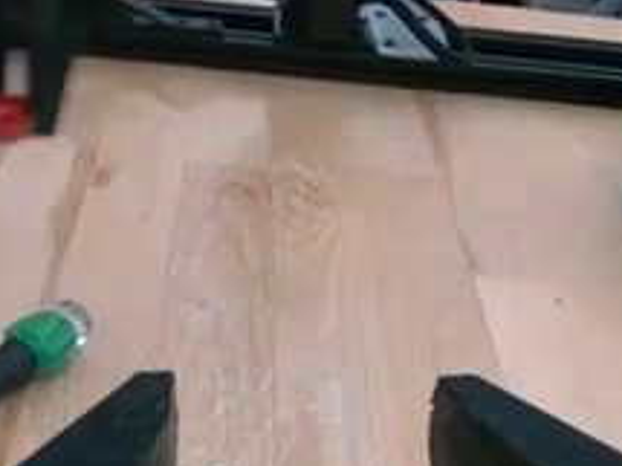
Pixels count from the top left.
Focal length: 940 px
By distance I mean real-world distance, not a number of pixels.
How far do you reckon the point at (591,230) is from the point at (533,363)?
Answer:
The distance is about 0.125m.
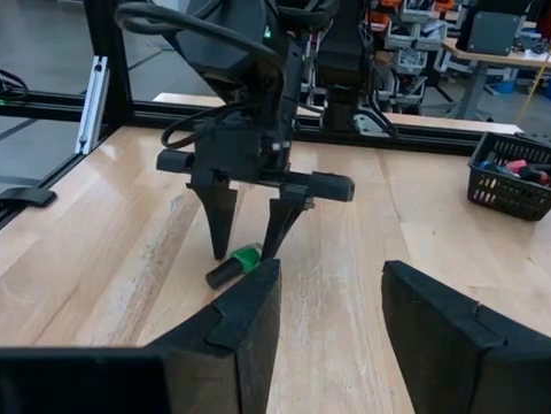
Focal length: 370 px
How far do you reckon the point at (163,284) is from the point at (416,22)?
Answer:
The distance is about 2.021m.
